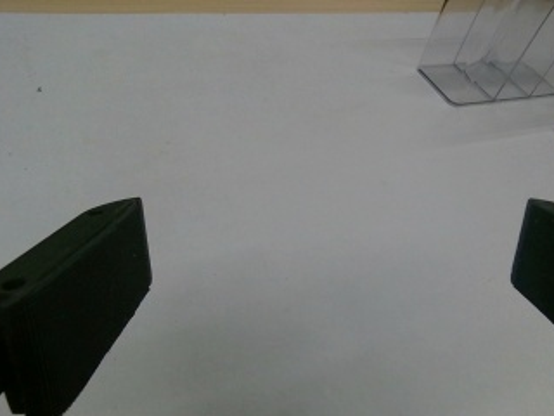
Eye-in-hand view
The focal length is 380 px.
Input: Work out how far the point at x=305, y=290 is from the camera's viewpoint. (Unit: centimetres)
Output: 17.9 centimeters
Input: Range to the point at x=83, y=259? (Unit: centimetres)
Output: 6.9 centimeters
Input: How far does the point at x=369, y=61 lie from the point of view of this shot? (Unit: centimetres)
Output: 32.5 centimeters
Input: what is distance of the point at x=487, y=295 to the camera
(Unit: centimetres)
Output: 18.5 centimeters
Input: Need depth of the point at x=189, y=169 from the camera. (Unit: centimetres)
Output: 22.2 centimeters
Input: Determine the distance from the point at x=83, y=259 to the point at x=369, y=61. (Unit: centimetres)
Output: 31.3 centimeters
